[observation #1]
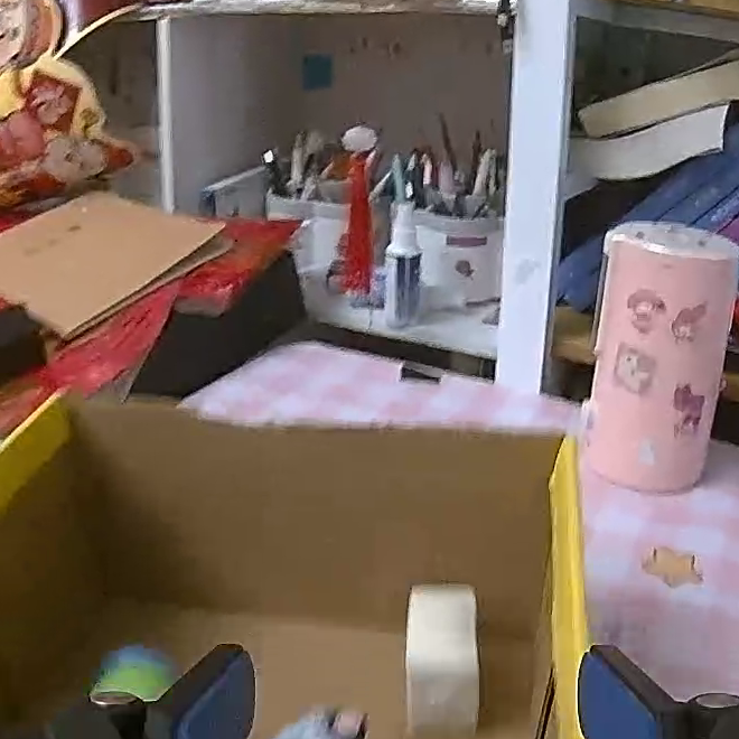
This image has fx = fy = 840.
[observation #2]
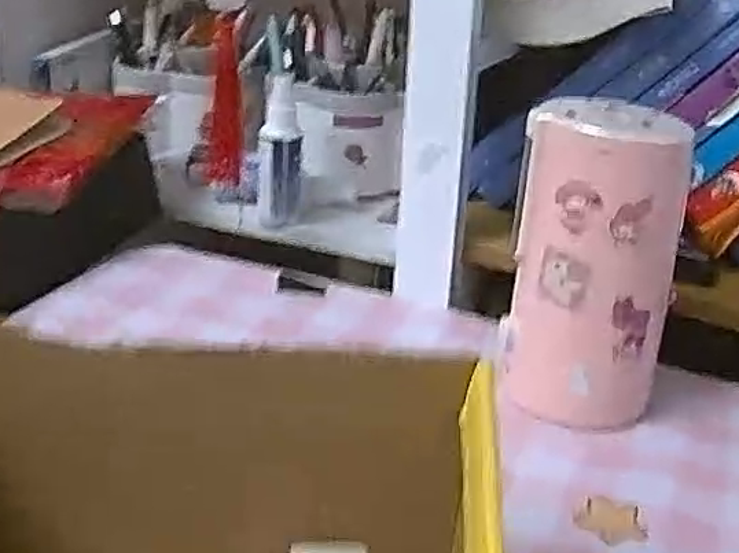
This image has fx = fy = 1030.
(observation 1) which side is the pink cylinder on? right
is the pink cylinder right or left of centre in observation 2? right
